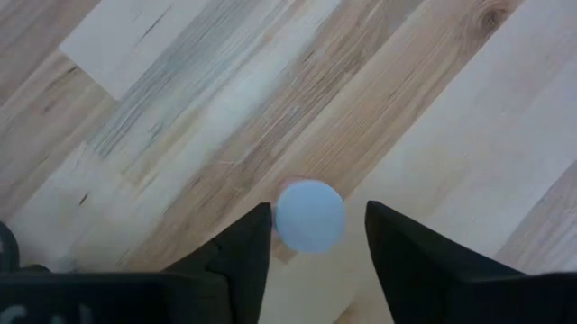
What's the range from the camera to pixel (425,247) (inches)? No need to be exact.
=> I'd estimate 3 inches.
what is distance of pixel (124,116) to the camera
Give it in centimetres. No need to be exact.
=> 16 centimetres from the camera.
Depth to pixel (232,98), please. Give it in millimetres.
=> Close to 159 millimetres.
